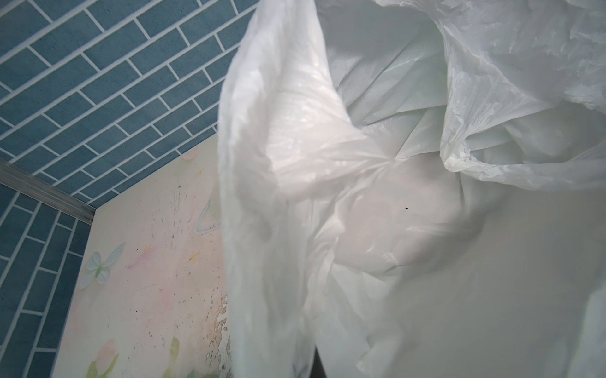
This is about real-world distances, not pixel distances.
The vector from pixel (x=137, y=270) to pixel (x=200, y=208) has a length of 0.159 m.
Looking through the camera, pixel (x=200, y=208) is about 0.445 m away.
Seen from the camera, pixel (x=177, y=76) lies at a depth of 0.496 m.
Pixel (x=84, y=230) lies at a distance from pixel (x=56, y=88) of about 0.356 m.
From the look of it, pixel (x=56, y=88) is 0.427 m from the camera.
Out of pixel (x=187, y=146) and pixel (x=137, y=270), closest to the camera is pixel (x=137, y=270).
